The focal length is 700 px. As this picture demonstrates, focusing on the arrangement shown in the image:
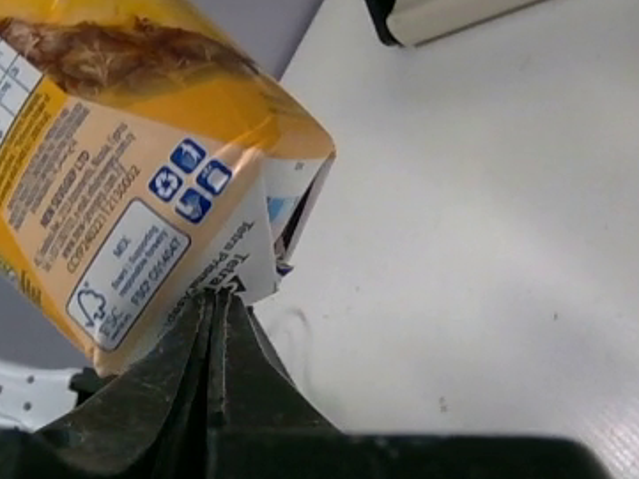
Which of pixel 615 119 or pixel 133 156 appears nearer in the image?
pixel 133 156

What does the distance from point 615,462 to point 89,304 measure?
0.891ft

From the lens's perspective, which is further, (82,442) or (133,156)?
(133,156)

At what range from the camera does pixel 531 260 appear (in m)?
0.395

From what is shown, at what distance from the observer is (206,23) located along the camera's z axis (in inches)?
5.98

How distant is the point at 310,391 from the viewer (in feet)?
1.671

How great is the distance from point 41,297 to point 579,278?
29.5cm

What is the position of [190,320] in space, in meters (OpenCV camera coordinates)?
(-0.023, 0.015, 0.124)

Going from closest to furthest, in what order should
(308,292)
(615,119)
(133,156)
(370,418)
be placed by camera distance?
(133,156) < (615,119) < (370,418) < (308,292)

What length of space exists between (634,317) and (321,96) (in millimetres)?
362

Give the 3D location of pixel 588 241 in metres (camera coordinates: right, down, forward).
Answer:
(0.136, 0.001, 0.371)

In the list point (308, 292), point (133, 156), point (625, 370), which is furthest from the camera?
point (308, 292)

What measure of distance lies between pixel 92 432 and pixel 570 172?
361mm

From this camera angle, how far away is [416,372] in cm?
43.5

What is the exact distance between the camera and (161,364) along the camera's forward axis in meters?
0.101

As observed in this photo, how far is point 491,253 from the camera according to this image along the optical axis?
41.8 cm

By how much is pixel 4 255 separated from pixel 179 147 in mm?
49

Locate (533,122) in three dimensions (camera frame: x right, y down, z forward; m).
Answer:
(0.125, -0.069, 0.425)

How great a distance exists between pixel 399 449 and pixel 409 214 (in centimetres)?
45.6

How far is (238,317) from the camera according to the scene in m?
0.128

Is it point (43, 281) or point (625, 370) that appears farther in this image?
point (625, 370)

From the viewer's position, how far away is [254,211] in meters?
0.136

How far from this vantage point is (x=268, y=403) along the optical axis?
0.087 m
